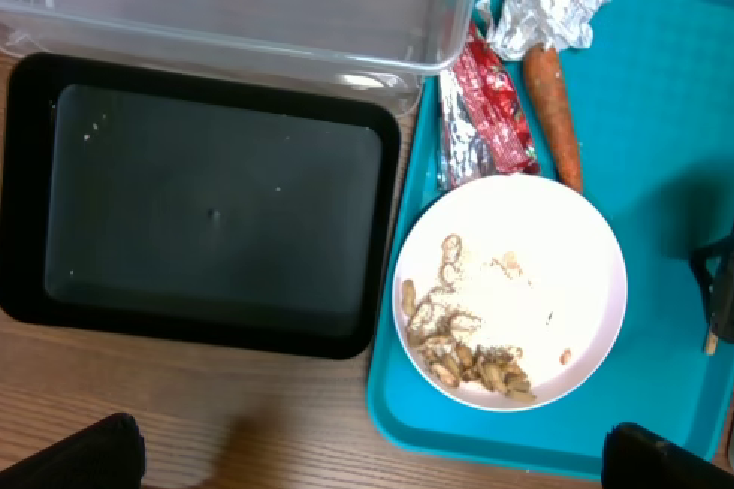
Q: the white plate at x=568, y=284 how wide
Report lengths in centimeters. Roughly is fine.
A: 18 centimeters
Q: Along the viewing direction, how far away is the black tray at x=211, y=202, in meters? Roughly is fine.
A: 0.38 meters
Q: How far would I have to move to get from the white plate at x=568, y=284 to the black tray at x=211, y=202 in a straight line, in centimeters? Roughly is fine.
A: 29 centimeters
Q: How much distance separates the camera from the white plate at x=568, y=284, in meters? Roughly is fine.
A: 0.39 meters
